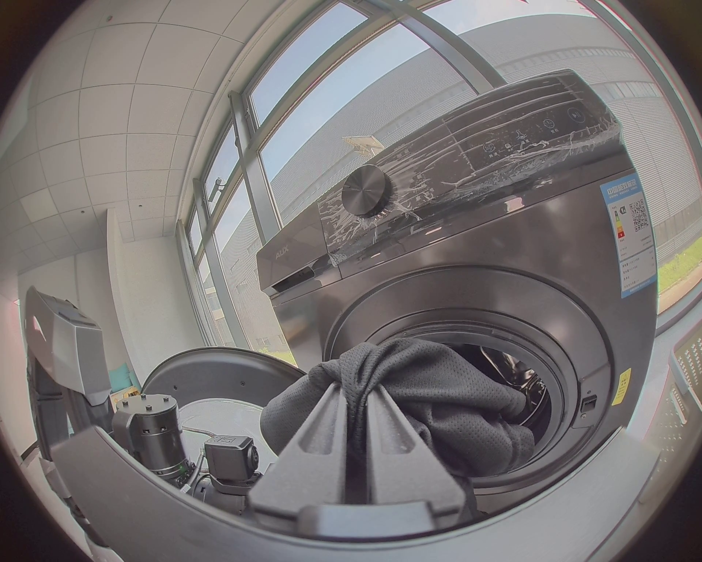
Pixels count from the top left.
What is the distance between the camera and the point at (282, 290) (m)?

0.341

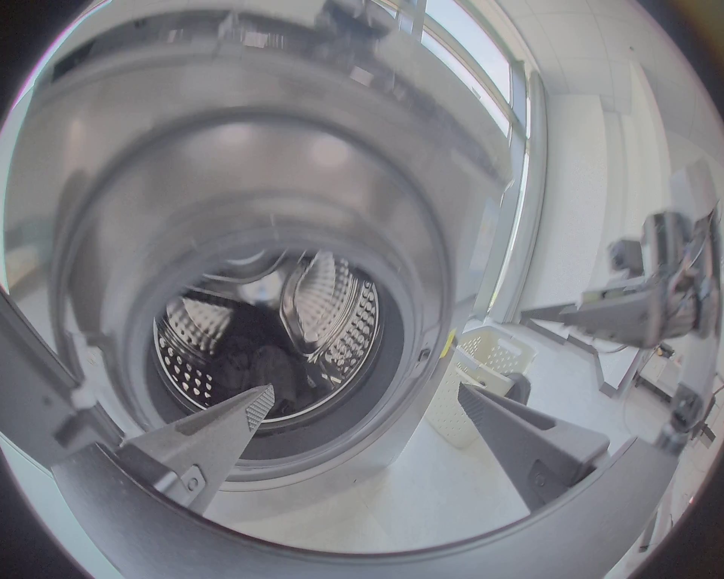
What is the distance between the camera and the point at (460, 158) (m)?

0.169

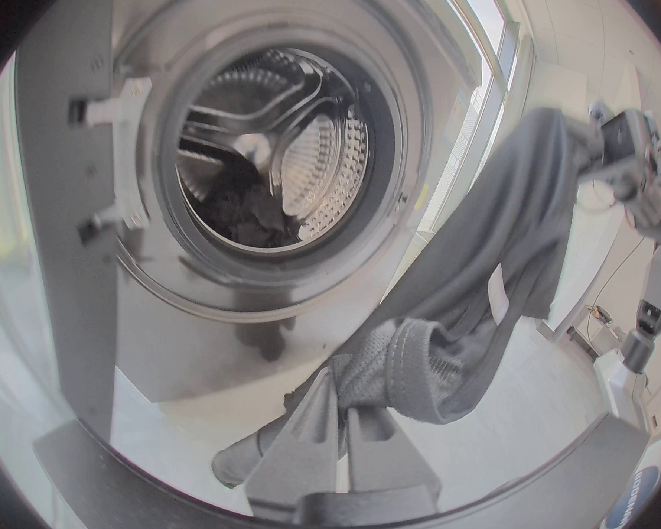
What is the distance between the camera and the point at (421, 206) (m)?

0.363

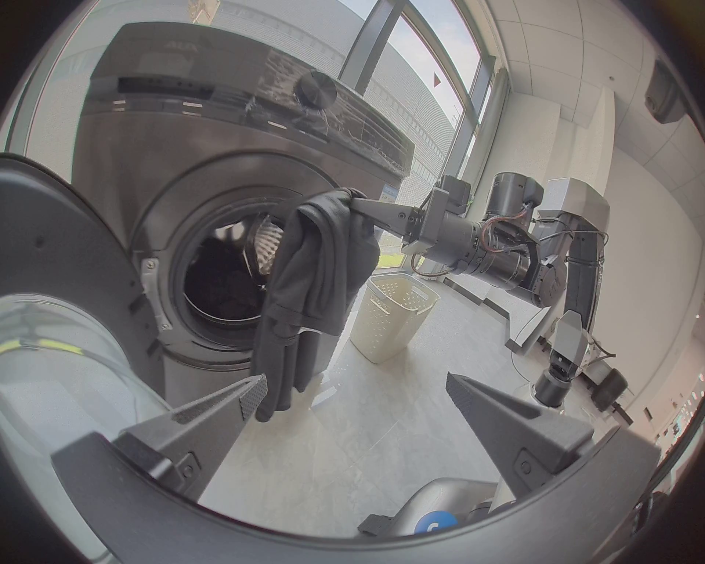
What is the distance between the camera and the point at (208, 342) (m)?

0.304

